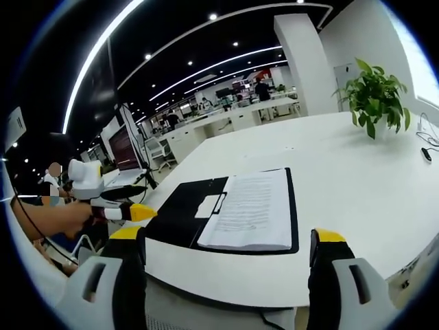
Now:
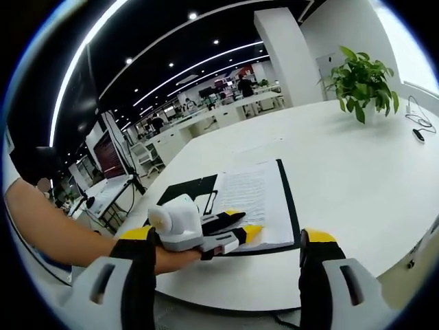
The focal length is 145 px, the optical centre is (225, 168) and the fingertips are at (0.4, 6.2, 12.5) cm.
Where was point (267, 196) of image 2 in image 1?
[272, 201]
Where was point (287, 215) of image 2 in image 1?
[289, 221]
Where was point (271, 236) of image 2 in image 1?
[272, 239]
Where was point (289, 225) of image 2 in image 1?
[289, 230]
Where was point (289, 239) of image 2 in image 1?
[287, 244]
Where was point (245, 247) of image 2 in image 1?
[247, 247]
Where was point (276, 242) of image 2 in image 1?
[276, 245]
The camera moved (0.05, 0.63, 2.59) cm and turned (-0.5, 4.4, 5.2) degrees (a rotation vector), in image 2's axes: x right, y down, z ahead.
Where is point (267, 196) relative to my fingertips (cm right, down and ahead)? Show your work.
In image 1: (272, 201)
Lens distortion: small
With the camera's turn undone = (272, 201) rotated by (0.5, -4.4, -5.2) degrees = (263, 195)
Parallax in x = 263 - 267 = -4 px, too small to triangulate
Estimated depth ≈ 33.9 cm
Right of the camera ≈ 10.3 cm
Down from the camera ≈ 6.7 cm
Offset = (right, down, depth) - fingertips = (10.3, 6.7, 33.9) - (0.4, 6.2, 12.5) = (9.9, 0.5, 21.4) cm
If I closed now, would that point be between the fingertips? no
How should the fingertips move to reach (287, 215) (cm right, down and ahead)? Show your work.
In image 1: (289, 221)
Lens distortion: too large to triangulate
Estimated depth ≈ 26.6 cm
Right of the camera ≈ 12.8 cm
Down from the camera ≈ 9.5 cm
Offset = (right, down, depth) - fingertips = (12.8, 9.5, 26.6) - (0.4, 6.2, 12.5) = (12.4, 3.3, 14.1) cm
If I closed now, would that point be between the fingertips? no
